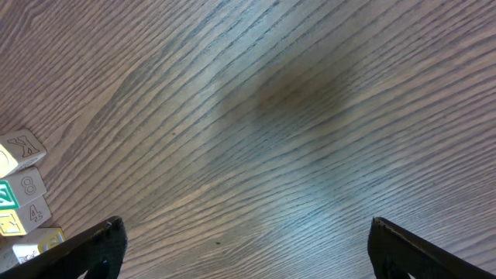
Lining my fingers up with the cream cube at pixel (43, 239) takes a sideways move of 8 inches left.
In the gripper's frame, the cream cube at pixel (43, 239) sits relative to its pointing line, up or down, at 5 inches down.
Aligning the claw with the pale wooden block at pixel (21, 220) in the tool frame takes 9 inches left and 4 inches down.
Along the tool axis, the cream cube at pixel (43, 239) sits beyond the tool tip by 5 inches.
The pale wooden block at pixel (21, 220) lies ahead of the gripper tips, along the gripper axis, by 5 inches.
